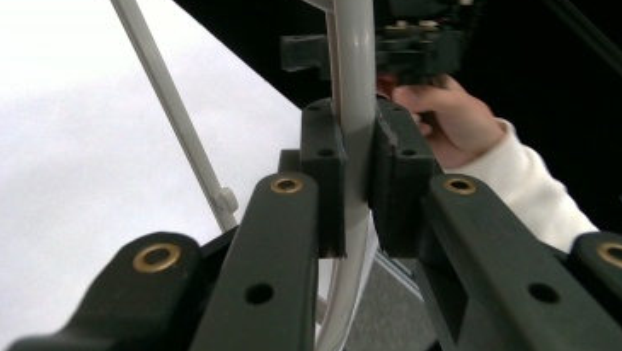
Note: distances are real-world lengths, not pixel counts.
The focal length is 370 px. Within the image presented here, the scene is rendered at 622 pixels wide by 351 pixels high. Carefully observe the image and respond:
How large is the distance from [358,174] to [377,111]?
0.062ft

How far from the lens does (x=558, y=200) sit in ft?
1.049

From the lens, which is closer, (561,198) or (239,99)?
(561,198)

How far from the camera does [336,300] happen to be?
0.112m

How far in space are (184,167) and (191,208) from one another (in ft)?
0.154

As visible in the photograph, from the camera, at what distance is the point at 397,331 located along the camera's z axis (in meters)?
1.291

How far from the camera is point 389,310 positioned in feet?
4.384

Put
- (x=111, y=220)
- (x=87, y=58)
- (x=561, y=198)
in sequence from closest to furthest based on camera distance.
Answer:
(x=111, y=220) → (x=561, y=198) → (x=87, y=58)

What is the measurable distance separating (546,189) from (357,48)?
300mm

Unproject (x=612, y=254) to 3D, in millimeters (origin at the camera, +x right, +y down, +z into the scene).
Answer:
(52, 14, 61)

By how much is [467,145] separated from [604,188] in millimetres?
1089

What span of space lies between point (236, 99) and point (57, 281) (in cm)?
28.9

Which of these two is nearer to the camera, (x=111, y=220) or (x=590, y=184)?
(x=111, y=220)

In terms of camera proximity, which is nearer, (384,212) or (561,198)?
(384,212)

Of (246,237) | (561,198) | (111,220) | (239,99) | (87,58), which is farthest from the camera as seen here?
(239,99)

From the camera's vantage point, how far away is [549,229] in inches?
12.64

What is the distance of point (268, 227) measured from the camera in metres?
0.067

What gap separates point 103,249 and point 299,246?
9.92 inches

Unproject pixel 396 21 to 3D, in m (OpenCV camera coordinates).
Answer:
(0.070, -0.126, 0.295)

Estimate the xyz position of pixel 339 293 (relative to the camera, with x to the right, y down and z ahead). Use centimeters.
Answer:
(0.9, 3.5, 11.1)

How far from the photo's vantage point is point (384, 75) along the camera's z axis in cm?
25.5

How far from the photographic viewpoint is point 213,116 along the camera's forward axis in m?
0.424

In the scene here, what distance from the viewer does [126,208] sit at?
0.295 meters
